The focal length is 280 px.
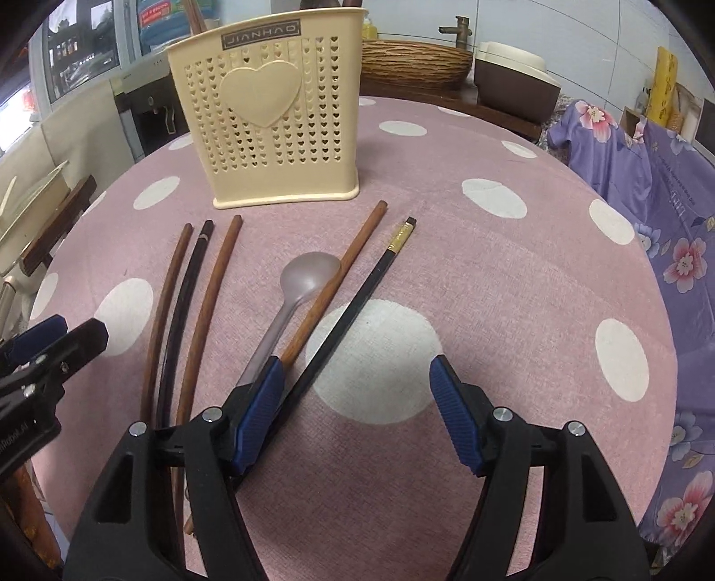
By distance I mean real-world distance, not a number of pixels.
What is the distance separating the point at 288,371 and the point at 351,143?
164 millimetres

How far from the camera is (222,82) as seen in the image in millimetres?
131

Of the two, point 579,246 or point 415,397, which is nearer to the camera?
point 415,397

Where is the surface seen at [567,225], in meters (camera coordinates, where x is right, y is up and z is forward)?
(0.217, 0.066, 0.215)

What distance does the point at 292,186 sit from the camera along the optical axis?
0.212 meters

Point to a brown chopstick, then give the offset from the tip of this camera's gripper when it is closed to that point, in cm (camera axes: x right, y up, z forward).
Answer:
(345, 271), offset (-0.8, 4.7, 3.9)

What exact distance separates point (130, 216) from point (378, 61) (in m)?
0.699

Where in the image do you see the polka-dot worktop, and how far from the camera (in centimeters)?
(514, 286), 16.5 centimeters

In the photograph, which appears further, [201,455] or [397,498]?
[397,498]

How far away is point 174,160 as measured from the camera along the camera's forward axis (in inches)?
12.50

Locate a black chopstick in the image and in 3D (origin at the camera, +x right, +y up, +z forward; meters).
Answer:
(357, 308), at (0.001, -0.010, 0.152)

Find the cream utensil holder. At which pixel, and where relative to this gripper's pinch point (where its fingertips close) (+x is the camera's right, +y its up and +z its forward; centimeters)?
(271, 116), offset (-6.0, 15.8, 3.0)

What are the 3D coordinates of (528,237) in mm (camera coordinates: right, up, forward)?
(147, 44, 198)

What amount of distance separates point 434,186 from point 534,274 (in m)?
0.124

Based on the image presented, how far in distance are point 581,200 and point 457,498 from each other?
35.8 cm

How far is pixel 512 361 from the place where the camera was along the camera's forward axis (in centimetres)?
13.2

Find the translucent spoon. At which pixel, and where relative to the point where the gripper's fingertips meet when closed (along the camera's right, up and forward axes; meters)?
[308, 271], offset (-0.031, 0.048, 0.041)

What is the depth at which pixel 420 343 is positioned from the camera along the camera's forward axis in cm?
14.1

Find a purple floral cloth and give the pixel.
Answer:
(661,188)

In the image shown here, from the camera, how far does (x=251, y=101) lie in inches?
5.80

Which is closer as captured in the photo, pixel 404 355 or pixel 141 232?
pixel 404 355

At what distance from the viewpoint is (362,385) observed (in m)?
0.127

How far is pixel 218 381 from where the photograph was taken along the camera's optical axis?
0.126m
